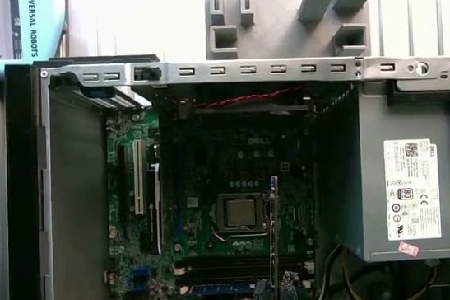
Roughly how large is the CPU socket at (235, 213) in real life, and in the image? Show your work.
True size ≈ 5.4 cm
Edge pixels: (216, 213), (262, 213)
Size in the image = 262 - 216 = 46 px
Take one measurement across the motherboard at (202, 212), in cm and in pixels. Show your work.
True size ≈ 24.4 cm
Edge pixels: (109, 212), (315, 212)
Size in the image = 315 - 109 = 206 px
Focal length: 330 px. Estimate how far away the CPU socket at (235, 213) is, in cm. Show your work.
Depth = focal length × true size / size in the image = 330 × 5.4 / 46 = 38.7 cm
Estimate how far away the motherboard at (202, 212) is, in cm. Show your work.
Depth = focal length × true size / size in the image = 330 × 24.4 / 206 = 39.1 cm
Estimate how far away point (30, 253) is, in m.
0.228
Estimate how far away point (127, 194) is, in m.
0.380
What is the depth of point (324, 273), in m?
0.390
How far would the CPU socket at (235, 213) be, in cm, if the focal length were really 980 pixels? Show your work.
Depth = focal length × true size / size in the image = 980 × 5.4 / 46 = 115.0 cm
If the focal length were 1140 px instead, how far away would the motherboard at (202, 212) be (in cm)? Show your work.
Depth = focal length × true size / size in the image = 1140 × 24.4 / 206 = 135.0 cm
